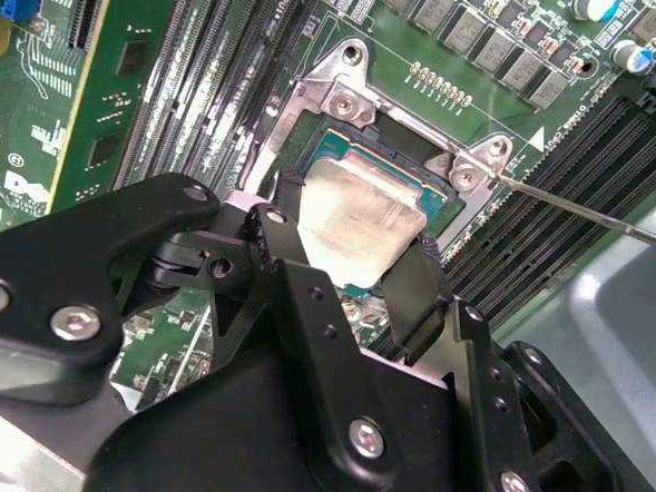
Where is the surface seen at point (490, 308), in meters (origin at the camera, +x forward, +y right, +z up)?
(0.182, 0.067, -0.026)

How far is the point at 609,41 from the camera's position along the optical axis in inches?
4.97

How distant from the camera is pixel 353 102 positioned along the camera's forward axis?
0.430 ft

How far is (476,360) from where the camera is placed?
0.312 ft

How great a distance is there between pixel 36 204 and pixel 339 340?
141mm

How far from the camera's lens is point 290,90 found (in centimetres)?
13.4

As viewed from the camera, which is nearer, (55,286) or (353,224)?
(55,286)

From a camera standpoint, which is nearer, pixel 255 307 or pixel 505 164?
pixel 255 307

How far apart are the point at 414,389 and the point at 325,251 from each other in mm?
72

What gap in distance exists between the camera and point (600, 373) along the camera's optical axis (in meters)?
0.150

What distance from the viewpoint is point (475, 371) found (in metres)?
0.091

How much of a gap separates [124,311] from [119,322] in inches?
1.10

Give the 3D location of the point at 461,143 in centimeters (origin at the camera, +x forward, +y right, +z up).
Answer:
(14.4, 4.3, 3.3)

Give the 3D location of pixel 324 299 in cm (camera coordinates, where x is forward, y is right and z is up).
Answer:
(8.5, -0.1, -1.0)

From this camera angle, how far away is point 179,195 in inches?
3.94

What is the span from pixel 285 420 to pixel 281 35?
0.345 ft

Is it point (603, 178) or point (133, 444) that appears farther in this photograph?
point (603, 178)

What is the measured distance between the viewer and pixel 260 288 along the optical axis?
9.4 centimetres

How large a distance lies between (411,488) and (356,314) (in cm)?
11.4

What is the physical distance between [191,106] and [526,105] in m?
0.104

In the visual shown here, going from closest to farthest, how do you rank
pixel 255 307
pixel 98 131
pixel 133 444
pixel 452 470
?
pixel 133 444 < pixel 452 470 < pixel 255 307 < pixel 98 131

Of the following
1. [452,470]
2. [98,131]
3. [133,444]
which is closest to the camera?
[133,444]

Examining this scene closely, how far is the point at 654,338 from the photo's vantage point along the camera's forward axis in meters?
0.141
